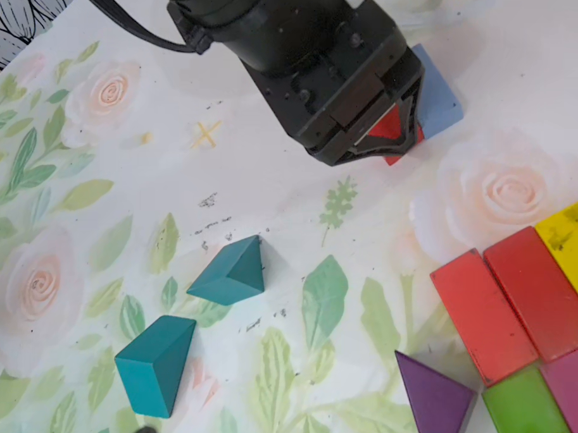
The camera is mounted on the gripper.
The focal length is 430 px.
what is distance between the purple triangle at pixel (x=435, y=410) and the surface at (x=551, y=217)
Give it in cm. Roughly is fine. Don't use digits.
Eleven centimetres.
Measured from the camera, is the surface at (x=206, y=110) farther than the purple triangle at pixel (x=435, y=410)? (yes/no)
Yes.
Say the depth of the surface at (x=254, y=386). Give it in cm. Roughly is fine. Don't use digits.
Twenty-seven centimetres.
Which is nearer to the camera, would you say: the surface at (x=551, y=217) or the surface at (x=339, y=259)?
The surface at (x=551, y=217).
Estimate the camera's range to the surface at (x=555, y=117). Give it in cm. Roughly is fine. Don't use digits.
Twenty-three centimetres.
